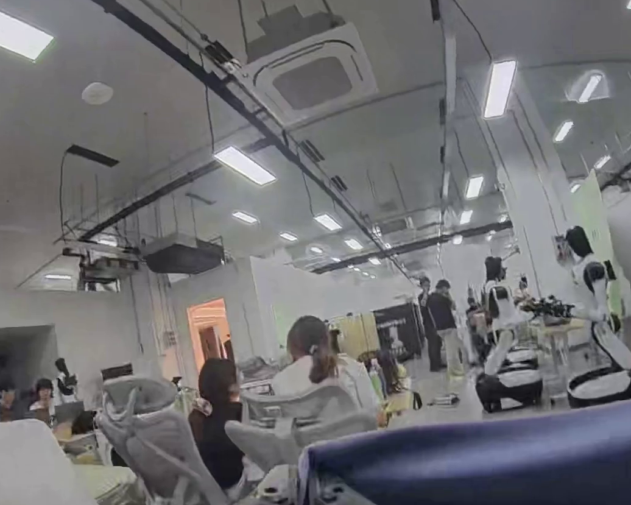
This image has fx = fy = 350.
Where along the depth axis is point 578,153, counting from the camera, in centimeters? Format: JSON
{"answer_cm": 568}

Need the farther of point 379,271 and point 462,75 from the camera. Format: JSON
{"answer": "point 379,271"}

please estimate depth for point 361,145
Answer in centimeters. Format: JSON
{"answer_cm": 719}

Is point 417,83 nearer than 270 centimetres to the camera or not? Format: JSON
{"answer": false}

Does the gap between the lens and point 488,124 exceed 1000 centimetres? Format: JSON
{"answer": false}

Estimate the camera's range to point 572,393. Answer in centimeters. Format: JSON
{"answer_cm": 211}

